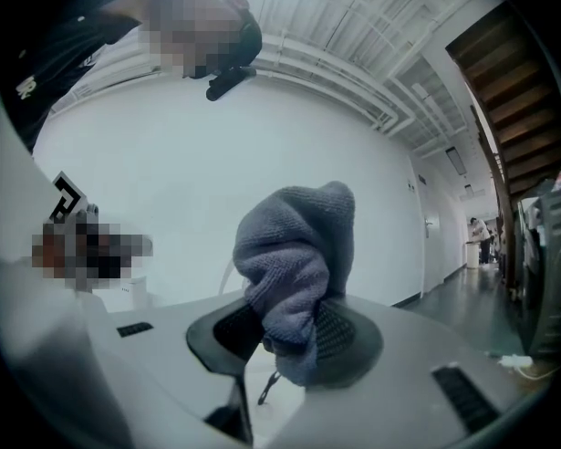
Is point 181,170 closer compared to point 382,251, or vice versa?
point 181,170

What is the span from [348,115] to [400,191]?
111.7cm

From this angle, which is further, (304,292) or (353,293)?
(353,293)

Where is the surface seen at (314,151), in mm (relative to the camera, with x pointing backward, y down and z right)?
(-1032, -609, 276)

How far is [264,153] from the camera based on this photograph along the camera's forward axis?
3.010 ft

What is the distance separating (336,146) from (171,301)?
1.71 meters

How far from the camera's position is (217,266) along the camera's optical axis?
28.74 inches

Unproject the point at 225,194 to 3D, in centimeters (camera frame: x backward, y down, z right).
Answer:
(-80.6, -18.2, -33.8)

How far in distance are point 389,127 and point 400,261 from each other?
65.60 inches

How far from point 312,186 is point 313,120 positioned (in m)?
0.74

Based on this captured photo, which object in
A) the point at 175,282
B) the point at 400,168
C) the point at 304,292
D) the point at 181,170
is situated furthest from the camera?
the point at 400,168

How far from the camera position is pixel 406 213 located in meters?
1.26

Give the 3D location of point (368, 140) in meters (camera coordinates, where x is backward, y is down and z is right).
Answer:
(-1.277, -0.978, 1.017)

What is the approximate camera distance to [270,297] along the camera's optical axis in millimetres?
76

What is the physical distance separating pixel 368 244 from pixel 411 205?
3.464ft

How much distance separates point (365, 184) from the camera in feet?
3.69

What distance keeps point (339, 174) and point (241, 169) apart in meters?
0.79

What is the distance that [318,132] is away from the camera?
1.09 meters

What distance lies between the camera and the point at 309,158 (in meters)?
1.01

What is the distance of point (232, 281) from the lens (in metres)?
0.60

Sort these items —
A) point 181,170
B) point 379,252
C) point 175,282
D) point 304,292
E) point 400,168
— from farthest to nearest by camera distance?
point 400,168, point 379,252, point 181,170, point 175,282, point 304,292

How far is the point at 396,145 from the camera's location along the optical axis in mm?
1478

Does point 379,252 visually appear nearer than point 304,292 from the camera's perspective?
No
